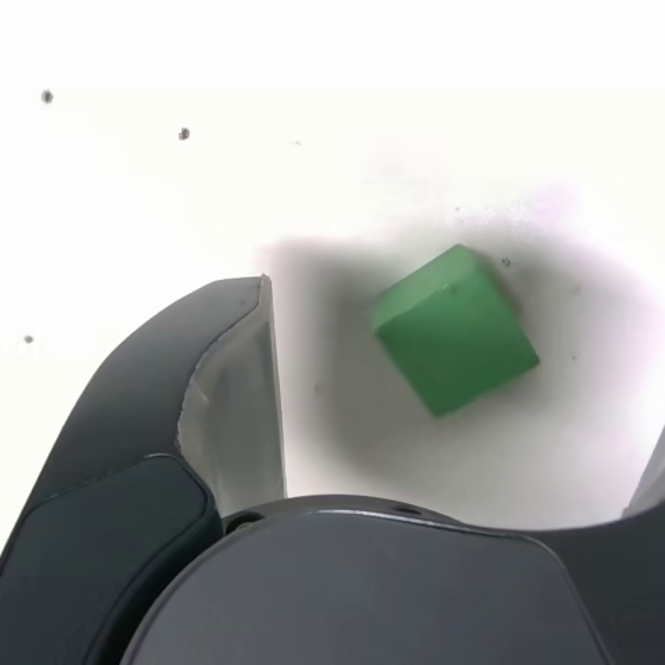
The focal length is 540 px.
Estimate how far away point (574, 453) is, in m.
0.226
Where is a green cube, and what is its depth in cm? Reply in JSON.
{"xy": [444, 322], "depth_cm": 17.9}
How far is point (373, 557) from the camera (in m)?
0.057
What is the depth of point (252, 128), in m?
0.206
